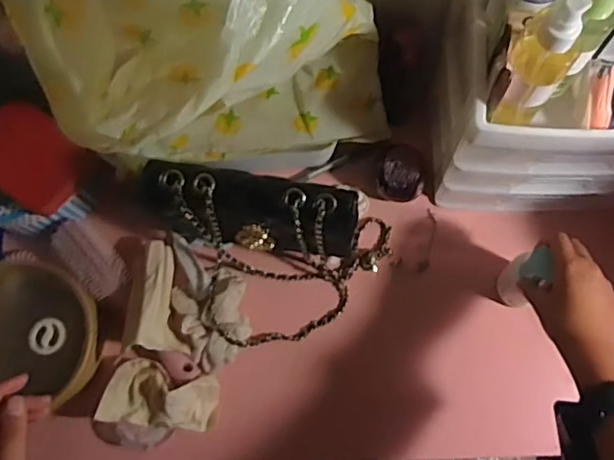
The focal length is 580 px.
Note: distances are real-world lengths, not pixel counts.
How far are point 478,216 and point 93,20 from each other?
46.4 centimetres

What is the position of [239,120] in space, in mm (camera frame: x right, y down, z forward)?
(-70, -117, 618)

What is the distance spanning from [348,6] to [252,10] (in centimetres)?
9.1

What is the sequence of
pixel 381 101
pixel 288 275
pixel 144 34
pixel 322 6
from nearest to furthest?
pixel 322 6, pixel 144 34, pixel 381 101, pixel 288 275

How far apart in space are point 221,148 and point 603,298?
411 millimetres

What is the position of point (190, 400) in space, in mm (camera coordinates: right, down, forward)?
(-118, 175, 631)

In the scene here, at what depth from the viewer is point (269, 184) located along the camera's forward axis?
55.4 centimetres

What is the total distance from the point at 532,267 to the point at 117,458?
0.468m

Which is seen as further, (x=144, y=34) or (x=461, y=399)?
(x=461, y=399)

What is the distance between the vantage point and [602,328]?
0.485 meters

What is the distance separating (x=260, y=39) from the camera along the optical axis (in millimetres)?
325

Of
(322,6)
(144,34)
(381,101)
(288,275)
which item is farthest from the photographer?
(288,275)

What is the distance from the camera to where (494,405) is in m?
0.617

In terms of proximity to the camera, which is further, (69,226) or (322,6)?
(69,226)

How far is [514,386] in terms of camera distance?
617mm

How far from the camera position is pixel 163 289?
0.652 m

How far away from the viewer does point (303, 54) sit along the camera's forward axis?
36.9 centimetres

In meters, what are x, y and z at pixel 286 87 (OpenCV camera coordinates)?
(-0.020, -0.146, 0.586)

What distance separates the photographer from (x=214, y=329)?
0.642m

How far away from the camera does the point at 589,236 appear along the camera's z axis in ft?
2.212

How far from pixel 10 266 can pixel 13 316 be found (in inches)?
2.10

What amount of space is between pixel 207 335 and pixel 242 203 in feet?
0.540

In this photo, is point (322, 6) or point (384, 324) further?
point (384, 324)
